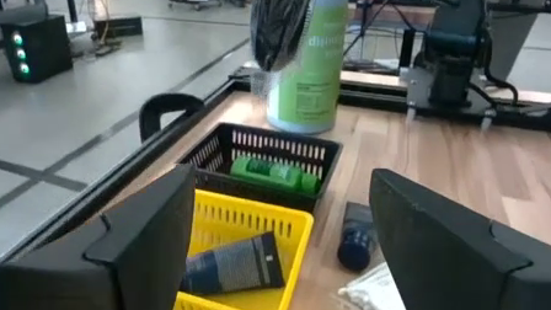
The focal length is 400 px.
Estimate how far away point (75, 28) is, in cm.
408.9
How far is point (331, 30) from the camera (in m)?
0.52
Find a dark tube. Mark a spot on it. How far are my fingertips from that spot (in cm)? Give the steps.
Where the fingertips would meet: at (284, 192), depth ~ 11.0 cm
Dark tube: at (234, 266), depth ~ 32.3 cm
Ahead = object depth - fingertip depth = 32.3 - 11.0 = 21.3 cm
Right of the fingertips ~ -2.1 cm
Down from the fingertips ~ 9.7 cm
Distance = sqrt(ahead**2 + right**2 + down**2) = sqrt(21.3**2 + (-2.1)**2 + 9.7**2) = 23.5 cm
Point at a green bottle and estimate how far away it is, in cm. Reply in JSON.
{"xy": [268, 171], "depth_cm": 44.7}
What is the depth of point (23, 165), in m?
2.10
